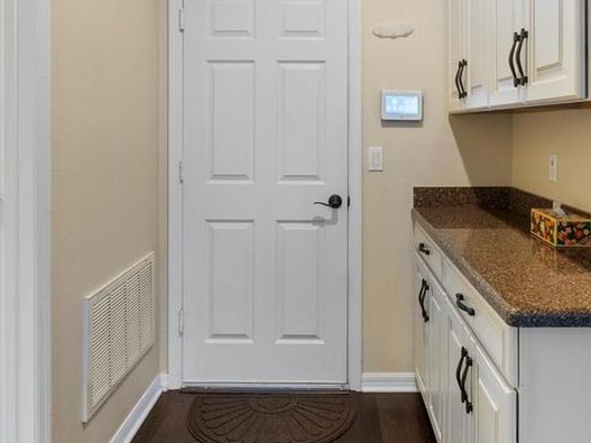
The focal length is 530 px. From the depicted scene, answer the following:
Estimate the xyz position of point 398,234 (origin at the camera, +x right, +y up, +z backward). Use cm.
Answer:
(54, -6, -279)

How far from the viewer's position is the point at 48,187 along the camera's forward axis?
1725mm

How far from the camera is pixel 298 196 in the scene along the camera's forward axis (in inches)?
110

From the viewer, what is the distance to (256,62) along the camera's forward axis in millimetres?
2710

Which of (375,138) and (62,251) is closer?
(62,251)

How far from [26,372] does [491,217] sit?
1928mm

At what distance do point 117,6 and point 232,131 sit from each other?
2.76ft

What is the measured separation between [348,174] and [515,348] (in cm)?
161

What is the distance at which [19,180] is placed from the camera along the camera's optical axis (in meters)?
1.64

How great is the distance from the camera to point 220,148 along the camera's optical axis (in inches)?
110

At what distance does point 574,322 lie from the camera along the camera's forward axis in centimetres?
121

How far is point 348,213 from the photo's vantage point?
2785mm

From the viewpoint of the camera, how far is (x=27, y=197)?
1.65m

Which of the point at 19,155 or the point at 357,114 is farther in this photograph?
the point at 357,114

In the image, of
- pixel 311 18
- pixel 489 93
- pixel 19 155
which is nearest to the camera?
pixel 19 155

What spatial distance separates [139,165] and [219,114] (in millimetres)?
493

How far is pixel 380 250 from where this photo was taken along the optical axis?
281 cm

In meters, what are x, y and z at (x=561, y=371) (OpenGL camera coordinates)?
(0.62, -0.34, -1.26)

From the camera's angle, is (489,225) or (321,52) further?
(321,52)

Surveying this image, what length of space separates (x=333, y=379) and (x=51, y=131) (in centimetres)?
189

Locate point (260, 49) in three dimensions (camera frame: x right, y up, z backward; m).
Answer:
(-0.18, 0.90, -2.70)

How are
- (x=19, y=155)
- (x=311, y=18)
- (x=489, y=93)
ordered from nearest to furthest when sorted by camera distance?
(x=19, y=155) < (x=489, y=93) < (x=311, y=18)

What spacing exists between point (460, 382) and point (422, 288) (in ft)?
2.55
